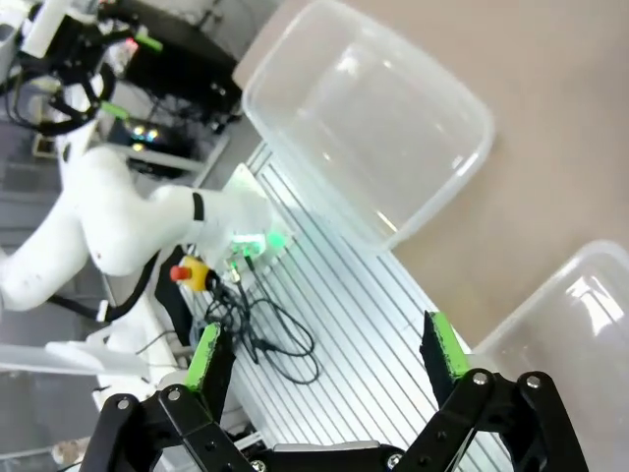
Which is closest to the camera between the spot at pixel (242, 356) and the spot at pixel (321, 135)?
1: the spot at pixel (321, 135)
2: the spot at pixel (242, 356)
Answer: 1
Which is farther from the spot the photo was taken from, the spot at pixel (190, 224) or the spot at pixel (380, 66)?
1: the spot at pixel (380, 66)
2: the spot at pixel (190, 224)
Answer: 2
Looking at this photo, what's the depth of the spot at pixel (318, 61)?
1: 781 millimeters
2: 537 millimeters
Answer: 2
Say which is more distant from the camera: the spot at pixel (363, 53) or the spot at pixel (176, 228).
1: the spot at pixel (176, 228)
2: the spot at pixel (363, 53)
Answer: 1
